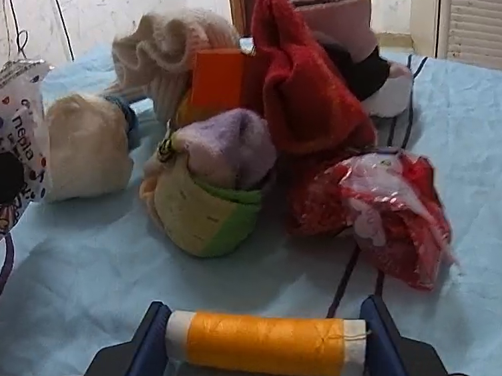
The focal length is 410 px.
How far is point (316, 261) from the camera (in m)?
0.15
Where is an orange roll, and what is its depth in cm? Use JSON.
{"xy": [247, 343], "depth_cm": 10.7}
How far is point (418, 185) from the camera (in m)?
0.16
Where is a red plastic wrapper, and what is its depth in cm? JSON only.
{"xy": [381, 193], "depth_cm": 12.9}
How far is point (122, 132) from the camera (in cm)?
18.3
